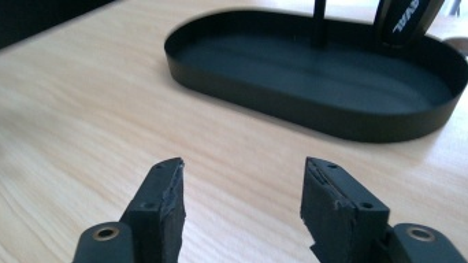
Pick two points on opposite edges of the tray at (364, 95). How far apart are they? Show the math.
Actual size ≈ 28.8 cm
Edges: (166, 41), (456, 102)
Size in pixels = sqrt((456 - 166)^2 + (102 - 41)^2) = 296 px
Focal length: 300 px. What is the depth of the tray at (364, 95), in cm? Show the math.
Depth = focal length * actual size / size in pixels = 300 * 28.8 / 296 = 29.2 cm
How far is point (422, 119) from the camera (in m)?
0.216
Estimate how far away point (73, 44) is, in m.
0.437
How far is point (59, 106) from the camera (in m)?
0.320
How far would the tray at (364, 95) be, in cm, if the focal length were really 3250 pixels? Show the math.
Depth = focal length * actual size / size in pixels = 3250 * 28.8 / 296 = 316.2 cm
